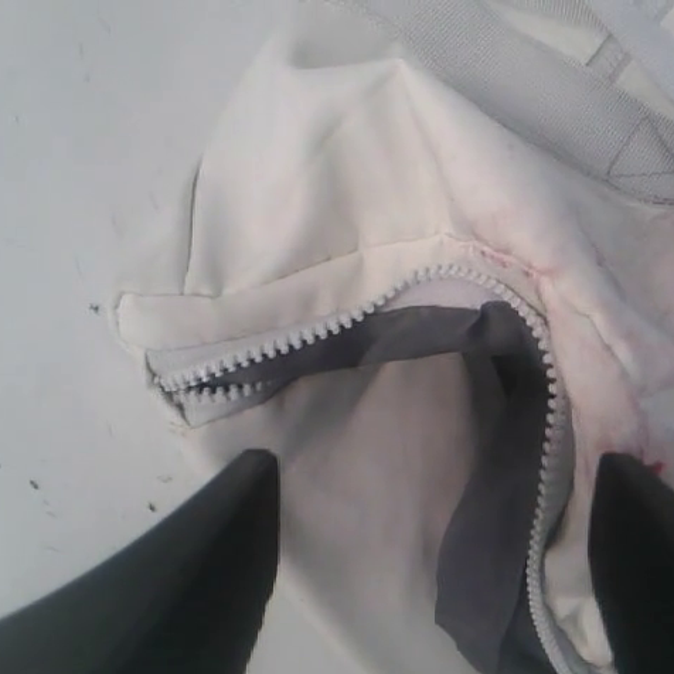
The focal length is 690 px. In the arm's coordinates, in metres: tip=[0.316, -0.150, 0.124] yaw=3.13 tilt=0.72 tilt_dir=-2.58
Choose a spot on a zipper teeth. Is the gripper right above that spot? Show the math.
Zipper teeth: pixel (181, 385)
Where the gripper would land: (256, 430)
Offset right in the picture ≈ -0.021 m
Offset up in the picture ≈ 0.014 m
Picture right, in the arm's axes = (cos(yaw), sin(yaw)) = (cos(3.13), sin(3.13)) = (-1.000, 0.012)
Picture up, in the arm's axes = (-sin(yaw), cos(yaw)) = (-0.012, -1.000)
Move = offset right × picture right + offset up × picture up = -0.021 × (-1.000, 0.012) + 0.014 × (-0.012, -1.000) = (0.021, -0.014) m
New position = tip + move = (0.316, -0.150) + (0.021, -0.014) = (0.337, -0.164) m
Length of the move = √(0.021² + (-0.014)²) = 0.025 m
Lined up (within 0.02 m)? 0.025 ≥ 0.02, so no
